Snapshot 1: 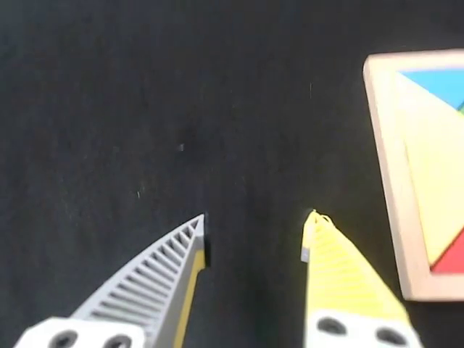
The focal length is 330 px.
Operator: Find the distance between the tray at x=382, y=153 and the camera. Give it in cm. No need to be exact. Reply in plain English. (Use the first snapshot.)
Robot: Seen from the camera, the tray at x=382, y=153 lies at a depth of 16 centimeters.
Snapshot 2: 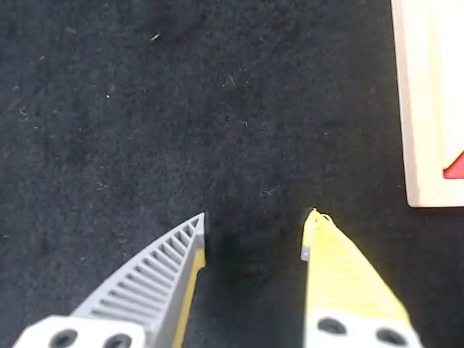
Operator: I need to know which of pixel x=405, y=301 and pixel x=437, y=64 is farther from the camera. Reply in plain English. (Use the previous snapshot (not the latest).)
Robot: Between pixel x=405, y=301 and pixel x=437, y=64, the greater distance from the camera belongs to pixel x=437, y=64.
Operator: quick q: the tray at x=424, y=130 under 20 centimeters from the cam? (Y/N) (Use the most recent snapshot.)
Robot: Y
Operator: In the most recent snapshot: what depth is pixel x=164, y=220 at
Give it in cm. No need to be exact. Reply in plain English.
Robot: Pixel x=164, y=220 lies at roughly 13 centimeters from the camera.
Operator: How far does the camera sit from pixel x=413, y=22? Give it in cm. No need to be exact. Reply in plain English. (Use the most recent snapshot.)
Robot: In camera coordinates, pixel x=413, y=22 has a depth of 13 centimeters.
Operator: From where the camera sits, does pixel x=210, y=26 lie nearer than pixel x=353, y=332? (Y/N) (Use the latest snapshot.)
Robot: N
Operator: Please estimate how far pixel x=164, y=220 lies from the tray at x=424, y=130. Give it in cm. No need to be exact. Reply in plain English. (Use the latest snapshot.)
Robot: The Euclidean distance from pixel x=164, y=220 to the tray at x=424, y=130 measures 11 centimeters.
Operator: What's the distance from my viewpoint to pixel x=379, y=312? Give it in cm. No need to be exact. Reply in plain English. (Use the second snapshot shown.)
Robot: Seen from the camera, pixel x=379, y=312 lies at a depth of 8 centimeters.
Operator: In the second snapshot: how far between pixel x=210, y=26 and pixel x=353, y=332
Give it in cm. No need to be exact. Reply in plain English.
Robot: Between pixel x=210, y=26 and pixel x=353, y=332, the distance is 12 centimeters.
